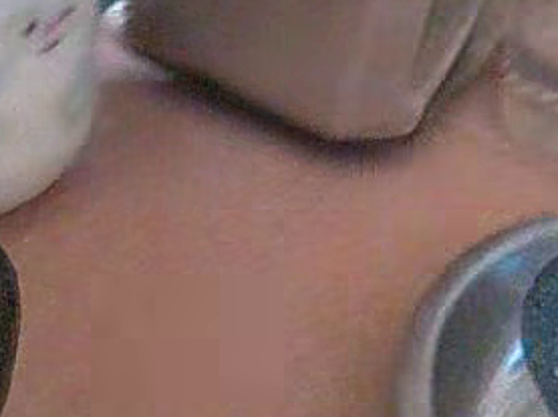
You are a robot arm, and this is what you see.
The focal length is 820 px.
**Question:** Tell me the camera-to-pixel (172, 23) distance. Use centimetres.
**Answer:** Depth: 23 cm.

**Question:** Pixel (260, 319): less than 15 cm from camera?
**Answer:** No

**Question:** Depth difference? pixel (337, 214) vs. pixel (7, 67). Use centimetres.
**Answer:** Around 7 cm, I think.

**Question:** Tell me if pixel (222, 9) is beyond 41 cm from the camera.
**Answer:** No

